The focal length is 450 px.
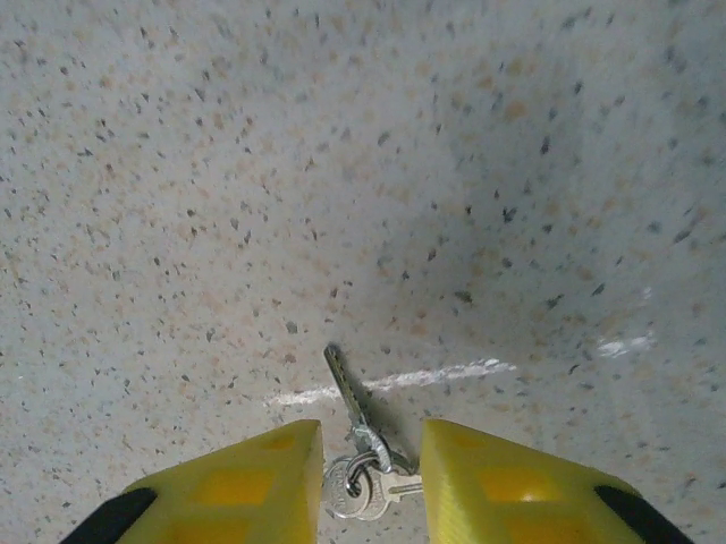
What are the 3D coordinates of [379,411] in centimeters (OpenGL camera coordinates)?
(0.4, -4.0, -13.1)

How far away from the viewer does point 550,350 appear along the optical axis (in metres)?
0.11

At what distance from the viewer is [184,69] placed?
0.379ft

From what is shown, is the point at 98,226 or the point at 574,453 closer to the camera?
the point at 574,453

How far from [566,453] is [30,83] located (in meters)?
0.19

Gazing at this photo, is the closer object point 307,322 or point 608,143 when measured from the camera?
point 608,143

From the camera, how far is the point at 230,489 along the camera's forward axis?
0.241 feet

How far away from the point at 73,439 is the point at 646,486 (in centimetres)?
20.0

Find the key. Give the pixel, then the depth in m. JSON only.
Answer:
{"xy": [343, 391], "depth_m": 0.130}

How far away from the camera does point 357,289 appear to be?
121 millimetres

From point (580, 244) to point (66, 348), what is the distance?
0.17 metres

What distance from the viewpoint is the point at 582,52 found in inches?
3.56

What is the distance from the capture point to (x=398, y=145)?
10.6 centimetres

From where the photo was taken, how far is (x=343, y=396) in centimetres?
13.0

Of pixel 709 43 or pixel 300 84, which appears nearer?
pixel 709 43

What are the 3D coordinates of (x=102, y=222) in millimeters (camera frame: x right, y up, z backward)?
(-82, 17, -138)

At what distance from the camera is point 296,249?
4.82 inches

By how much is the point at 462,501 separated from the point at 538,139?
76 millimetres
